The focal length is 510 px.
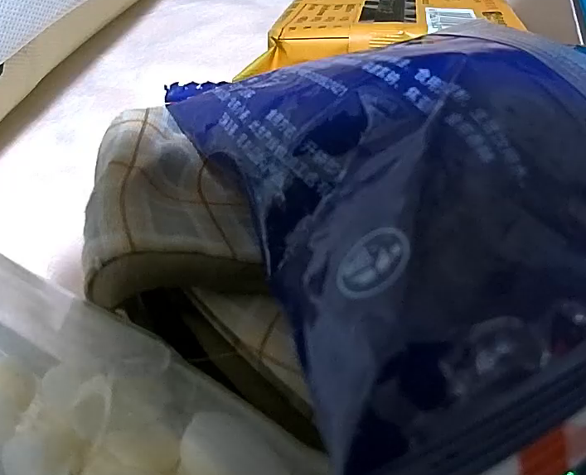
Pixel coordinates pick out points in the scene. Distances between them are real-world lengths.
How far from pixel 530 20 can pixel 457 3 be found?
0.136ft

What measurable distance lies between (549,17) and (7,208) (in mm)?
211

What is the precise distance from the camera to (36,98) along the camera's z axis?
0.618 feet

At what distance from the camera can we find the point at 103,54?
19.6cm

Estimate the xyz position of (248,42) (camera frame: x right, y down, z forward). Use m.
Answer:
(-0.019, -0.072, 0.180)

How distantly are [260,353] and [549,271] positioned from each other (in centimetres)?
4.2

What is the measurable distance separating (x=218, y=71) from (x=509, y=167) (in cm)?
14.5

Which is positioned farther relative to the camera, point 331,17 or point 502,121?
point 331,17

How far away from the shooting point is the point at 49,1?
0.14m

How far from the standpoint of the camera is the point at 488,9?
14.1cm

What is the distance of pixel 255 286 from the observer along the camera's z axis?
0.08 m

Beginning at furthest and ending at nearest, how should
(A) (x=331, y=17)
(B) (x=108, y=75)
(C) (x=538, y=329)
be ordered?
(B) (x=108, y=75)
(A) (x=331, y=17)
(C) (x=538, y=329)

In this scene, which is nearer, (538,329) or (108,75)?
(538,329)

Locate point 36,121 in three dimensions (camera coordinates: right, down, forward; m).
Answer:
(-0.104, -0.042, 0.180)

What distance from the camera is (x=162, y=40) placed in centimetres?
19.3

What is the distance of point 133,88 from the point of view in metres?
0.18

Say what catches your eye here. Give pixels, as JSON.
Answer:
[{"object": "blue packet", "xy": [510, 266]}]

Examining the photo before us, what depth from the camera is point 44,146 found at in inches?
6.70
